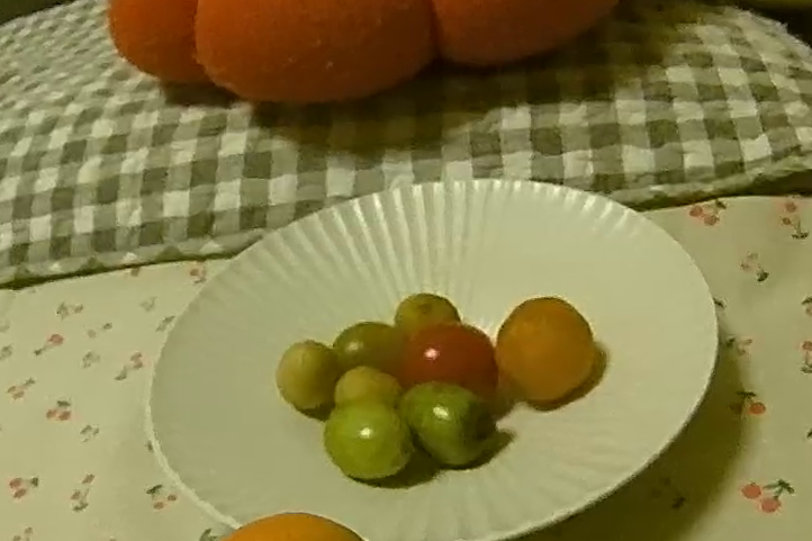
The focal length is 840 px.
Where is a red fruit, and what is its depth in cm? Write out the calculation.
Pixel: (450, 358)
Edge pixels: (404, 352), (494, 362)
Size in pixels = √((494 - 404)² + (362 - 352)²) = 91 px
True size ≈ 3.4 cm
Depth = focal length · true size / size in pixels = 840 · 3.4 / 91 = 31.4 cm
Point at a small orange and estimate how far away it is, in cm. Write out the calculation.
Pixel: (546, 349)
Edge pixels: (508, 316), (583, 390)
Size in pixels = √((583 - 508)² + (390 - 316)²) = 105 px
True size ≈ 3.8 cm
Depth = focal length · true size / size in pixels = 840 · 3.8 / 105 = 30.4 cm
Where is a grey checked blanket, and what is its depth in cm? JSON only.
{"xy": [298, 144], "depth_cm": 44.2}
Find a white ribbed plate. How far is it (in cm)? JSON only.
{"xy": [624, 290], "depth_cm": 30.9}
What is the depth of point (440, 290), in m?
0.362
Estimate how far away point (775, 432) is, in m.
0.270
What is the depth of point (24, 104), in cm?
56.6
